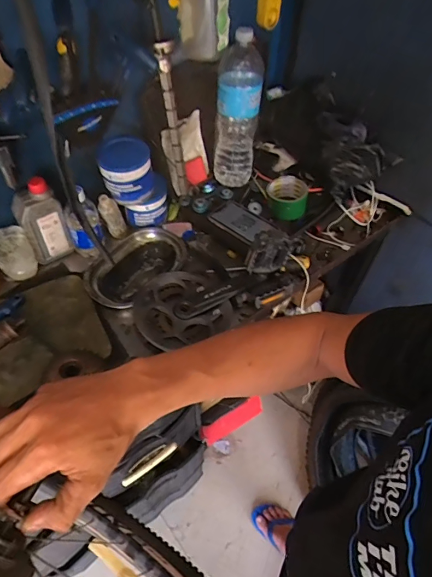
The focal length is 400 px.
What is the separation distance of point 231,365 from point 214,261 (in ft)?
1.51

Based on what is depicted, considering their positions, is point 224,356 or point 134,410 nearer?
point 134,410

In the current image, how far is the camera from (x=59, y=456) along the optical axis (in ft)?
0.98

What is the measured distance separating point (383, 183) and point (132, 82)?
60.0 centimetres

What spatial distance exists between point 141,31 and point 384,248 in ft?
2.41

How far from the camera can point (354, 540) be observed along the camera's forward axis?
293mm

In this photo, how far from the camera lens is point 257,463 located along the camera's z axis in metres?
1.44

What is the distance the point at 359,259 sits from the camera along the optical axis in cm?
107.4

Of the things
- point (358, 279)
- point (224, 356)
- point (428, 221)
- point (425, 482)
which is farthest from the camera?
point (358, 279)

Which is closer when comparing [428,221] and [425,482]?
[425,482]

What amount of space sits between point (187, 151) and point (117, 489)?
79.9cm

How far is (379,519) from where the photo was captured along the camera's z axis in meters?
0.27

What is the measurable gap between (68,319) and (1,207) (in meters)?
0.24

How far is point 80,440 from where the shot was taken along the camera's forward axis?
0.31m

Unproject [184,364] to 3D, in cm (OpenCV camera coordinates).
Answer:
(-3.0, 7.2, 37.9)

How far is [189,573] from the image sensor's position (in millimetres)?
510

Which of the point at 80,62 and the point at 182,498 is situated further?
the point at 182,498

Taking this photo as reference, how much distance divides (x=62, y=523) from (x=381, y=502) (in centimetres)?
23.6

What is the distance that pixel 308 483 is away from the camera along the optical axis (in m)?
1.38

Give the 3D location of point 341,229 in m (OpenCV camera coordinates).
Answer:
(0.295, -0.138, 0.936)

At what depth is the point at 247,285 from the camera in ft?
2.52

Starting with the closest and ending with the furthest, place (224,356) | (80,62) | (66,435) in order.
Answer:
(66,435) < (224,356) < (80,62)

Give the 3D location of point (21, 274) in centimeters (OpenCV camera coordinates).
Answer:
(-39.9, -2.9, 81.6)
